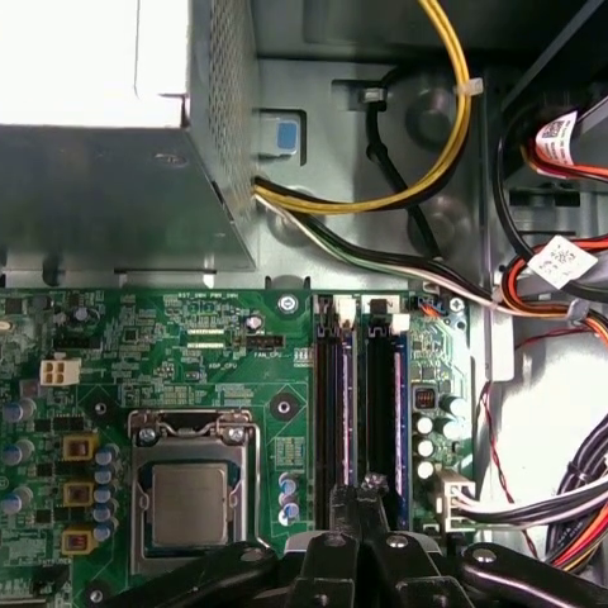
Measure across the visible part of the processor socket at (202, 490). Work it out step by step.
Real size ≈ 5.0 cm
Opposite edges: (132, 492), (257, 490)
Apparent size = √((257 - 132)² + (492 - 490)²) = 125 px
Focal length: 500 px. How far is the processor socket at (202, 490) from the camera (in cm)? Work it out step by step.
Distance = focal length · real size / apparent size = 500 · 5.0 / 125 = 20.0 cm
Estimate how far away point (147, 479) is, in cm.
20.1
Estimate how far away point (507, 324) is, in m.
0.225
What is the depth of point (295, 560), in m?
0.113
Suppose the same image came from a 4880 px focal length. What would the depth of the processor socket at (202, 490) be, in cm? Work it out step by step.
Distance = focal length · real size / apparent size = 4880 · 5.0 / 125 = 195.2 cm
